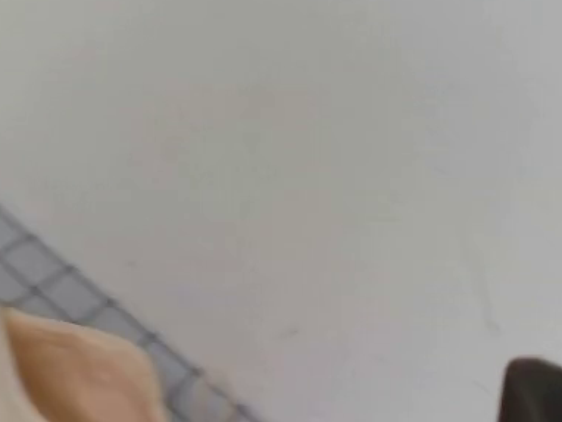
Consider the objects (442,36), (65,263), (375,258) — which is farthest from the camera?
(65,263)

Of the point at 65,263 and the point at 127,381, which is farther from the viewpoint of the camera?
the point at 65,263

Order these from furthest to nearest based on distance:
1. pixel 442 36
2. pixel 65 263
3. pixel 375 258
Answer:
pixel 65 263, pixel 375 258, pixel 442 36

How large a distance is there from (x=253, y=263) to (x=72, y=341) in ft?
0.438

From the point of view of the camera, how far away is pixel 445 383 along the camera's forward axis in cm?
58.6

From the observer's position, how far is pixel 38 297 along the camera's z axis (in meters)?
0.654

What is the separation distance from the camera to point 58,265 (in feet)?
2.242

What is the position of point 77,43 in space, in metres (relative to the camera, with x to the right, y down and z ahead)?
(-0.140, -0.115, 0.602)

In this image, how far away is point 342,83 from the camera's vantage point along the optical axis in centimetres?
52.2

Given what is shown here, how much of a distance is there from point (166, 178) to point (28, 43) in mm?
140

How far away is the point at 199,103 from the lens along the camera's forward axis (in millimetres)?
576

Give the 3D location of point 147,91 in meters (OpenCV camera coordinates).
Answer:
(-0.089, -0.080, 0.591)

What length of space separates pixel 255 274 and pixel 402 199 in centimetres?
13.1

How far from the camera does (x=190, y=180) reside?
1.997ft

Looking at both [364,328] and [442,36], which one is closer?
[442,36]

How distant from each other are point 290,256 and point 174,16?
175 mm

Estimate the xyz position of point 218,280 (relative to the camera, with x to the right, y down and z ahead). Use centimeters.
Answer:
(-4.5, 5.0, 63.7)

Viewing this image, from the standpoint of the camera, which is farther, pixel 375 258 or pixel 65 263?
pixel 65 263

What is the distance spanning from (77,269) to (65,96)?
144 millimetres

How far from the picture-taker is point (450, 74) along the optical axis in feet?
1.605

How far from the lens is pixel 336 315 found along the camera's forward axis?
0.601 meters

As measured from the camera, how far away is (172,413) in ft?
2.074

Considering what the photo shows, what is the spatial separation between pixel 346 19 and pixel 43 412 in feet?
1.016
